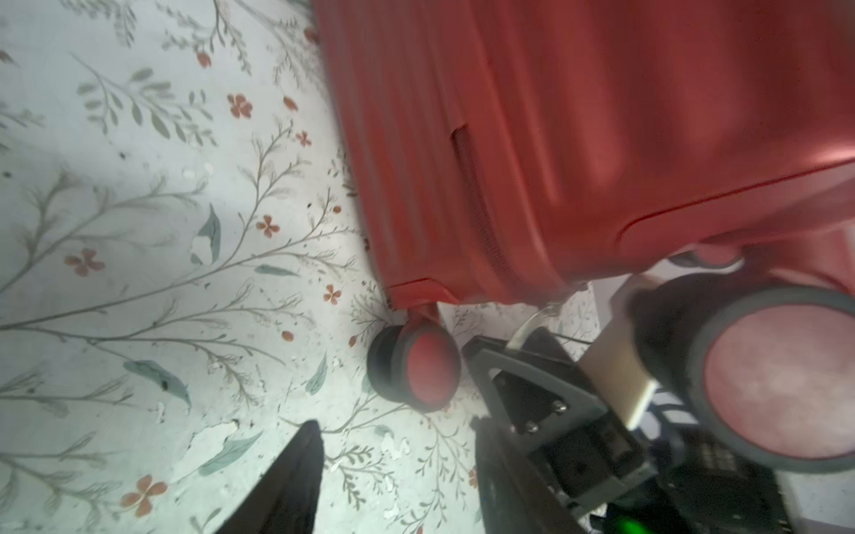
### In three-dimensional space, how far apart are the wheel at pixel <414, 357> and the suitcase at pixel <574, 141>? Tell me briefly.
About 15.2 cm, straight-line.

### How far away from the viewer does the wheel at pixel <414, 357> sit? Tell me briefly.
The wheel at pixel <414, 357> sits about 20.8 cm away.

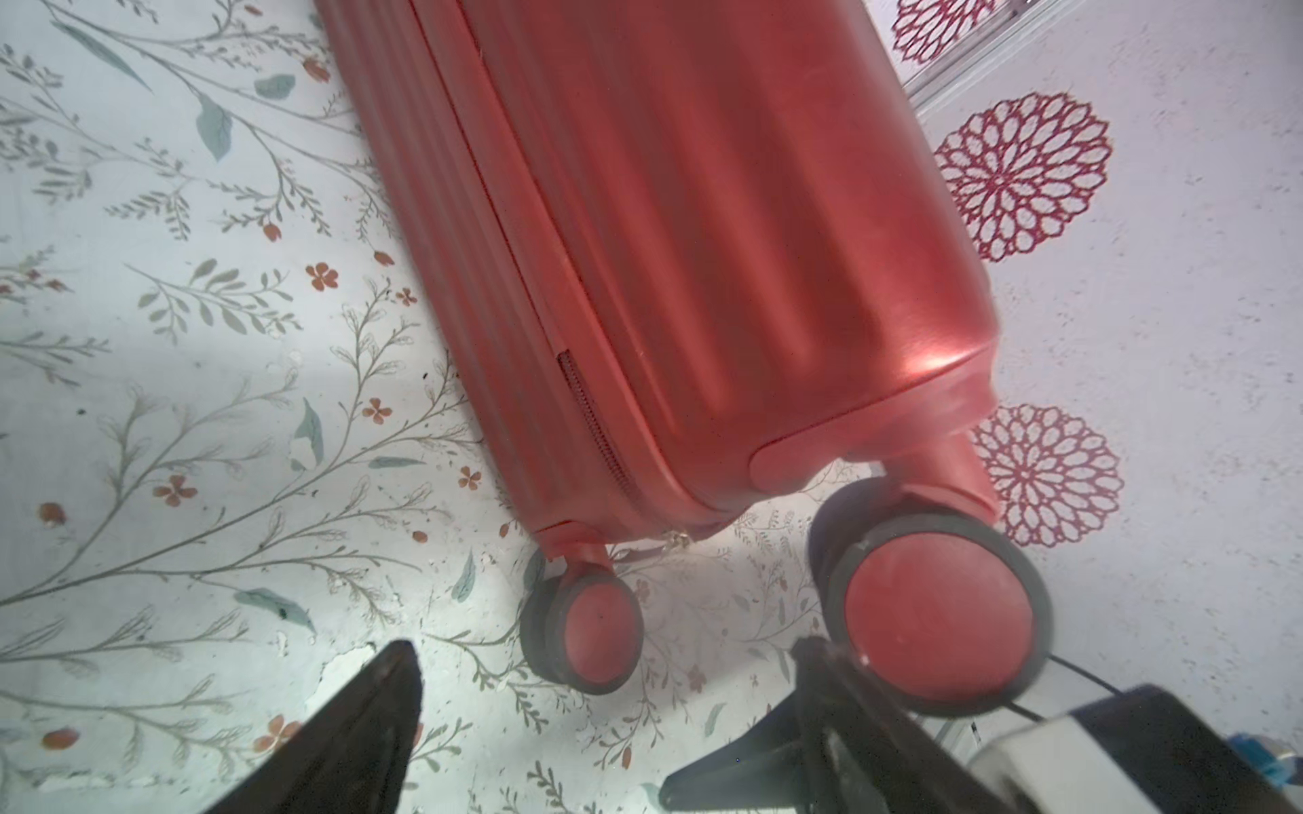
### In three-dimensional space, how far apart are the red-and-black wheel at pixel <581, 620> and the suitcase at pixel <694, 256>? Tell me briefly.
About 17.2 cm, straight-line.

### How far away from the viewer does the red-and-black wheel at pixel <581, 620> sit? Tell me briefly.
The red-and-black wheel at pixel <581, 620> sits about 22.7 cm away.

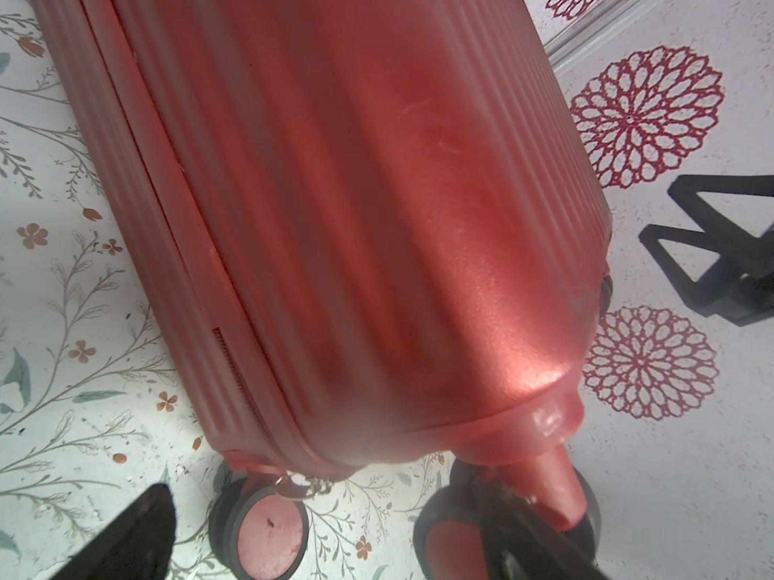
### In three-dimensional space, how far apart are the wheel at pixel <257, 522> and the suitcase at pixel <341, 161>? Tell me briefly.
About 20.7 cm, straight-line.

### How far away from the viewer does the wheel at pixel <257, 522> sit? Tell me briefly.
The wheel at pixel <257, 522> sits about 21.8 cm away.

